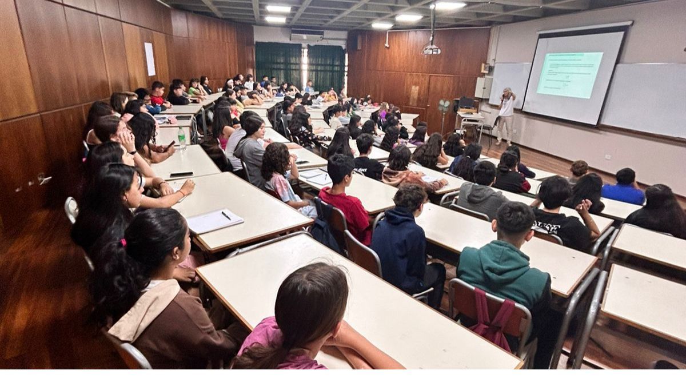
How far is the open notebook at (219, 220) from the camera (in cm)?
215.2
